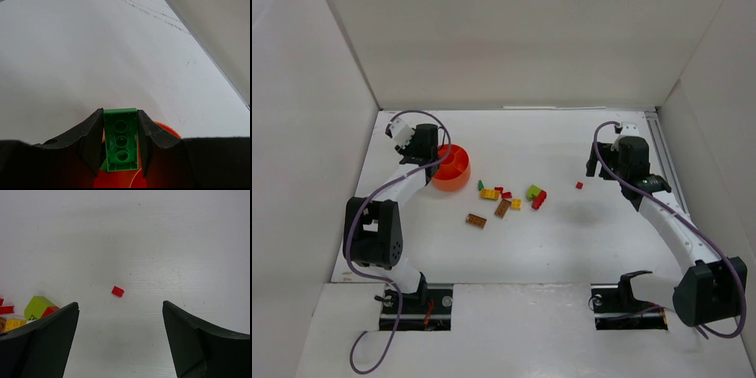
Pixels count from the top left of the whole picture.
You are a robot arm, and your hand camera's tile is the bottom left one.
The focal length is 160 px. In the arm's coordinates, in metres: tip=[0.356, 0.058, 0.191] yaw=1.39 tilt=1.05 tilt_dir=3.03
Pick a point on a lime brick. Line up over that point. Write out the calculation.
Lime brick: pixel (37, 306)
Where the gripper would land: (133, 308)
Offset right in the image ≈ -0.188 m
Offset up in the image ≈ 0.006 m
Image right, in the arm's axes = (cos(yaw), sin(yaw)) = (cos(1.39), sin(1.39)) = (0.180, 0.984)
Image up, in the arm's axes = (-sin(yaw), cos(yaw)) = (-0.984, 0.180)
Move = offset right × image right + offset up × image up = -0.188 × (0.180, 0.984) + 0.006 × (-0.984, 0.180) = (-0.040, -0.184) m
New position = tip + move = (0.356, 0.058) + (-0.040, -0.184) = (0.316, -0.126) m
Distance to move = √((-0.040)² + (-0.184)²) = 0.188 m
Lined up already (within 0.02 m)? 0.188 ≥ 0.02, so no
